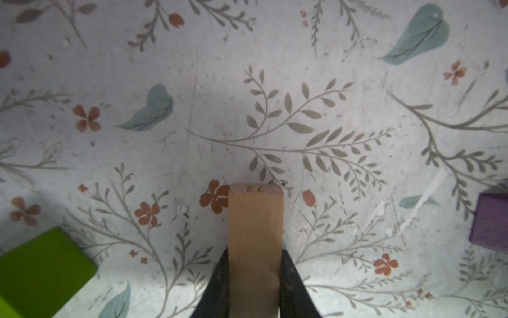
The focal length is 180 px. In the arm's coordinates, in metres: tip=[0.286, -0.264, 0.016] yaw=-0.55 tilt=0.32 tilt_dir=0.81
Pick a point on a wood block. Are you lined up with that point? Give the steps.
Wood block: pixel (256, 201)
Spot straight below the gripper: (252, 262)
Gap right in the picture ≈ 0.001 m
Gap up in the picture ≈ 0.035 m
Picture right, in the arm's axes = (cos(yaw), sin(yaw)) = (cos(-0.55), sin(-0.55)) = (0.853, -0.523)
Picture up, in the arm's axes = (-sin(yaw), cos(yaw)) = (0.523, 0.853)
Move = gap right · picture right + gap up · picture up = 0.001 · (0.853, -0.523) + 0.035 · (0.523, 0.853) = (0.019, 0.029) m
Goal = tip + move = (0.286, -0.264) + (0.019, 0.029) = (0.305, -0.235) m
Length of the move = √(0.019² + 0.029²) = 0.035 m
Lined up (within 0.02 m)? 0.035 ≥ 0.02, so no
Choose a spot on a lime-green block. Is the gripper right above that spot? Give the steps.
Lime-green block: pixel (46, 268)
Spot straight below the gripper: (252, 262)
Gap right in the picture ≈ -0.091 m
Gap up in the picture ≈ 0.009 m (as if seen from straight overhead; perspective puts the point's pixel below the landing spot)
Picture right, in the arm's axes = (cos(yaw), sin(yaw)) = (cos(-0.55), sin(-0.55)) = (0.853, -0.523)
Picture up, in the arm's axes = (-sin(yaw), cos(yaw)) = (0.523, 0.853)
Move = gap right · picture right + gap up · picture up = -0.091 · (0.853, -0.523) + 0.009 · (0.523, 0.853) = (-0.073, 0.055) m
Goal = tip + move = (0.286, -0.264) + (-0.073, 0.055) = (0.213, -0.209) m
Length of the move = √((-0.073)² + 0.055²) = 0.091 m
Lined up (within 0.02 m)? 0.091 ≥ 0.02, so no
